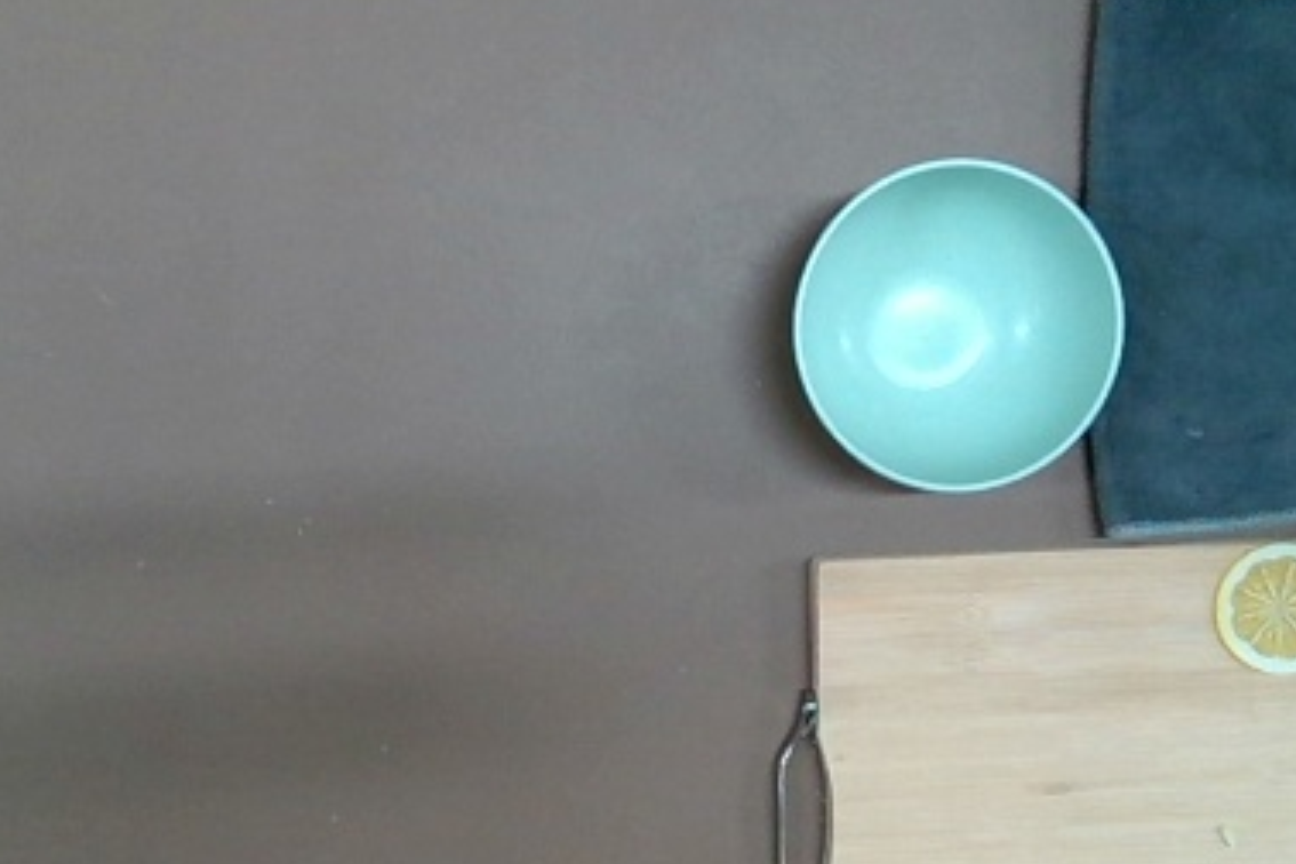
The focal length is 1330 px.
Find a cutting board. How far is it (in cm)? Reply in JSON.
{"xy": [1112, 814], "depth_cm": 58.8}
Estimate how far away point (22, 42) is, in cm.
57.5
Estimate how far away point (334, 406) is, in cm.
58.7
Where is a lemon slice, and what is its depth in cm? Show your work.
Location: (1280, 598)
Edge pixels: (1282, 543), (1282, 673)
Apparent span = 673 − 543 = 130 px
True span ≈ 5.8 cm
Distance from the camera = focal length × true span / apparent span = 1330 × 5.8 / 130 = 59.3 cm
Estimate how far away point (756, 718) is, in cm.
59.7
